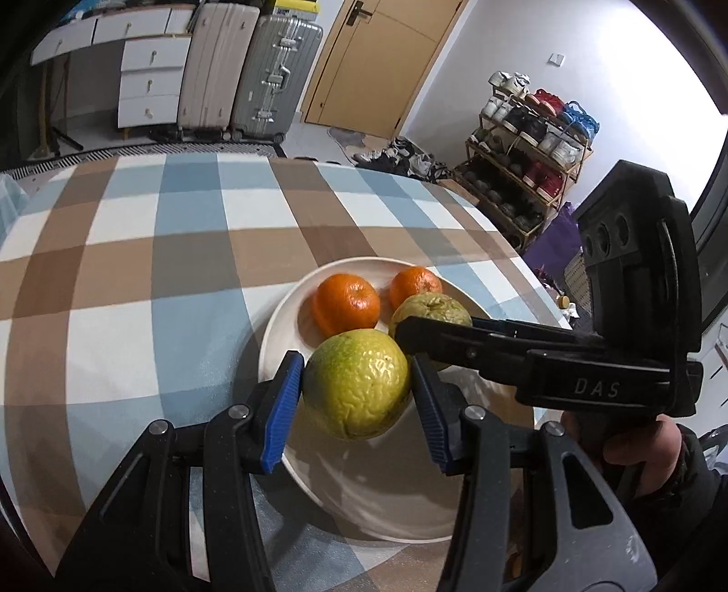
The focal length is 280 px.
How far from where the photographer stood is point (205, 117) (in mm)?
1102

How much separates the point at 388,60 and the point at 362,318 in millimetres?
2347

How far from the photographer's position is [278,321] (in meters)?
0.15

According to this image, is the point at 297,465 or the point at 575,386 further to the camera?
the point at 297,465

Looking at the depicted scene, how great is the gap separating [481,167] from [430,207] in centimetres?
151.1

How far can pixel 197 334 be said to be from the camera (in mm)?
146

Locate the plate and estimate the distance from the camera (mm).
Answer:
(282,328), 148 mm

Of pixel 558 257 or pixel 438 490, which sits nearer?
pixel 438 490

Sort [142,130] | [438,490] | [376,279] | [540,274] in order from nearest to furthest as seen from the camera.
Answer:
[438,490]
[376,279]
[540,274]
[142,130]

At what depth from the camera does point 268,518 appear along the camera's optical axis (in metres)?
0.09

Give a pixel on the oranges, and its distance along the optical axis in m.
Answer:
(348, 303), 0.157 m

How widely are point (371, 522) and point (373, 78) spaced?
2.41 metres

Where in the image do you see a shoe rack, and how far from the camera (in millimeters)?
(531,150), 1235 millimeters

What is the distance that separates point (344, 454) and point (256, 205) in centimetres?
22.1

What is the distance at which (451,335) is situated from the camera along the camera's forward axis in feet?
0.40

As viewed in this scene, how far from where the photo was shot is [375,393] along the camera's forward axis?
10.1 centimetres

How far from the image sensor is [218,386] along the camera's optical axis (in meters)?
0.13

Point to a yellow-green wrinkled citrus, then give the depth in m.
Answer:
(357, 385), 0.101 m

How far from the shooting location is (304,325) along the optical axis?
165 millimetres

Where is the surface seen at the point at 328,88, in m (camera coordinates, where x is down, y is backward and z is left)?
(-1.471, -1.711, 0.211)

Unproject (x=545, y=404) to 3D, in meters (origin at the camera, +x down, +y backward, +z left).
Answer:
(0.043, -0.077, -0.068)
